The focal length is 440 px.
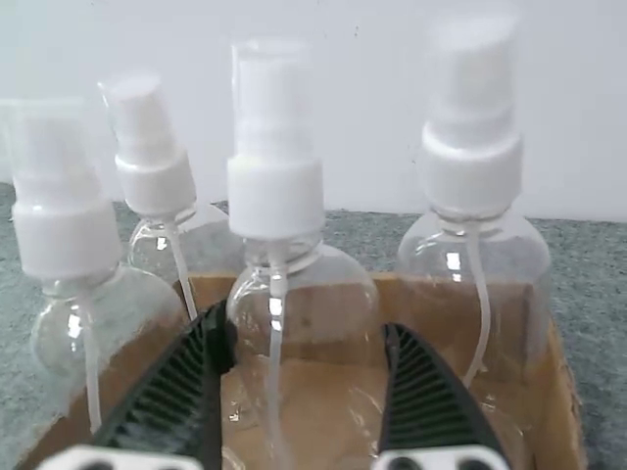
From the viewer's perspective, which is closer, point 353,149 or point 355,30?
point 355,30

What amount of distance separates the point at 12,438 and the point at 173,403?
0.616 ft

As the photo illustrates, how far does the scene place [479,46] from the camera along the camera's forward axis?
26.4 centimetres

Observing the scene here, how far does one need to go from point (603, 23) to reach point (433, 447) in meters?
0.255

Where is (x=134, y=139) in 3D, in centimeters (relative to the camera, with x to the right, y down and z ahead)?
(-5.4, -2.8, 12.7)

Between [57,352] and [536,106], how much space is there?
27.4cm

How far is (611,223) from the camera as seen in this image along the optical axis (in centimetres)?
28.1

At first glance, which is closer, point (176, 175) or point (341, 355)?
point (341, 355)

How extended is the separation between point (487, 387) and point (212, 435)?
14.0 centimetres

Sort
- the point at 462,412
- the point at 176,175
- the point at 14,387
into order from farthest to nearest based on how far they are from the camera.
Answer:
the point at 14,387 > the point at 176,175 > the point at 462,412

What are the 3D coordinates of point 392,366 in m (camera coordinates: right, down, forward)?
(0.016, 0.031, 0.104)

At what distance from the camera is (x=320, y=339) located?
0.111 metres

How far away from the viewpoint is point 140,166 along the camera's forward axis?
13.2 centimetres

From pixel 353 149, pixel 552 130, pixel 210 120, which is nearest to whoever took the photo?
pixel 552 130

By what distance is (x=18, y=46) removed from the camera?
404mm

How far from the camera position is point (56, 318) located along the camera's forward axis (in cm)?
11.7

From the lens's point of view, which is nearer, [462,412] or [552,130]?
[462,412]

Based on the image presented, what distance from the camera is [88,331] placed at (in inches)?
4.72

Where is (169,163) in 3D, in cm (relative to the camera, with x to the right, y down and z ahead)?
(-4.7, -2.3, 13.7)

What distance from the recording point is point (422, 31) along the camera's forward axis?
27.1 cm

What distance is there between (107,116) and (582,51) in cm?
37.8

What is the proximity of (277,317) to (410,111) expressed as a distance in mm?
228

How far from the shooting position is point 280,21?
0.300 metres
